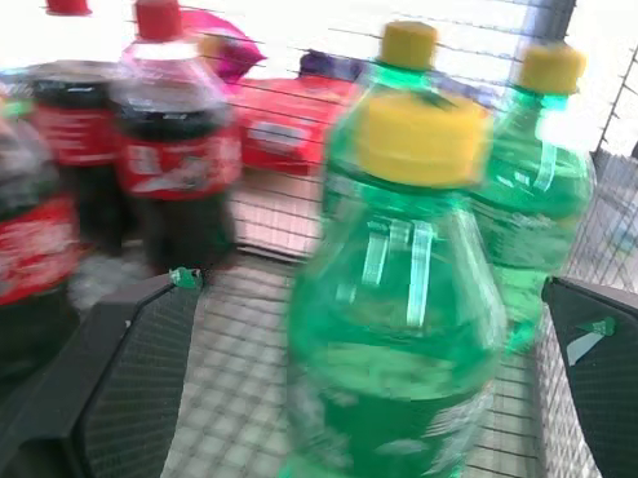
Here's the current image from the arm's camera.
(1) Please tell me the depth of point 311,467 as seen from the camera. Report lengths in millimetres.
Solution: The depth is 154 mm.
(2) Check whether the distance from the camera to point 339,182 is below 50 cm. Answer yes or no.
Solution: Yes
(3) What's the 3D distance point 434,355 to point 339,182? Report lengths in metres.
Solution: Roughly 0.144 m in a straight line.
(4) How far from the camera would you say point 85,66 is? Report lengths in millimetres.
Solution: About 289 mm.
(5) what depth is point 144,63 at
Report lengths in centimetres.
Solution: 26.1 cm from the camera.
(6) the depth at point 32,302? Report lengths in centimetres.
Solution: Around 20.0 cm.
